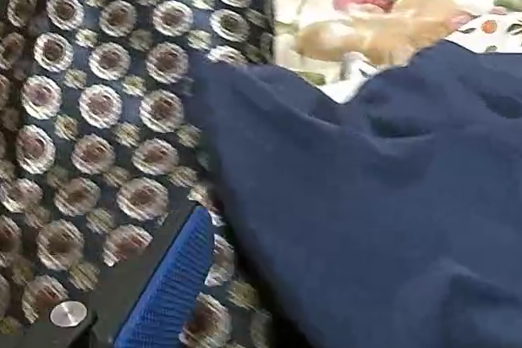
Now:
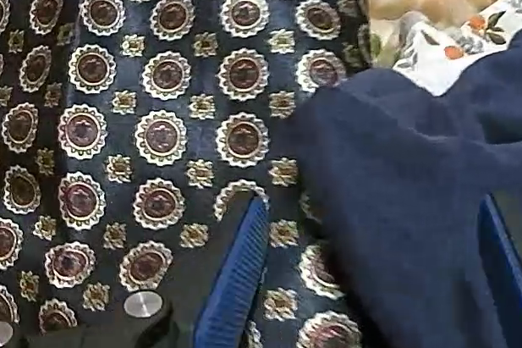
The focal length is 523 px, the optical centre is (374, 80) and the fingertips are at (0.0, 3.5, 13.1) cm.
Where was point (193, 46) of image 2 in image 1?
[131, 40]
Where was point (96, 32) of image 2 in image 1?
[60, 26]
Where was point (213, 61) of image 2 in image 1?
[145, 52]
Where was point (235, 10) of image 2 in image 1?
[166, 14]
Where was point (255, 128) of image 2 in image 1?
[171, 102]
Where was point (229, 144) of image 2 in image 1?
[151, 113]
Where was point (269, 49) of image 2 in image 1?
[188, 44]
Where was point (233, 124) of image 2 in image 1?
[156, 99]
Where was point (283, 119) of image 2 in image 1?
[194, 97]
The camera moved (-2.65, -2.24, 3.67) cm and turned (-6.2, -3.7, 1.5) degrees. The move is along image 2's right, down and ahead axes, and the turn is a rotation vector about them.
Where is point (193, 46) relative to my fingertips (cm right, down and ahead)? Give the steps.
Match in image 1: (131, 40)
Lens distortion: noticeable, but triangulation still works here
With the camera's turn undone = (131, 40) rotated by (6.2, 3.7, -1.5) degrees = (166, -10)
Shift in y = -10 − 46 = -56 px
Pixels from centre = -10 − 80 = -90 px
Depth = (focal length × move down − pixels from centre × move ahead) ÷ shift = (523 × (-2.24) − (-90) × 3.67) ÷ (-56) = (-1171.52 − (-330.3)) ÷ (-56) = -841.22 ÷ (-56) = 15.0 cm
Right of the camera ≈ -5.4 cm
Down from the camera ≈ -1.0 cm
From the fingertips = (right, down, depth) − fingertips = (-5.4, -1.0, 15.0) − (0.0, 3.5, 13.1) = (-5.4, -4.5, 1.9) cm
Is that point where the fingertips would close? no
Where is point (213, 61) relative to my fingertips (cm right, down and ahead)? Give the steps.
Match in image 1: (145, 52)
Lens distortion: noticeable, but triangulation still works here
With the camera's turn undone = (145, 52) rotated by (6.2, 3.7, -1.5) degrees = (181, 2)
Shift in y = 2 − 61 = -59 px
Pixels from centre = 2 − 80 = -78 px
Depth = (focal length × move down − pixels from centre × move ahead) ÷ shift = (523 × (-2.24) − (-78) × 3.67) ÷ (-59) = (-1171.52 − (-286.26)) ÷ (-59) = -885.26 ÷ (-59) = 15.0 cm
Right of the camera ≈ -4.8 cm
Down from the camera ≈ -0.6 cm
From the fingertips = (right, down, depth) − fingertips = (-4.8, -0.6, 15.0) − (0.0, 3.5, 13.1) = (-4.8, -4.1, 1.9) cm
Is that point where the fingertips would close? no
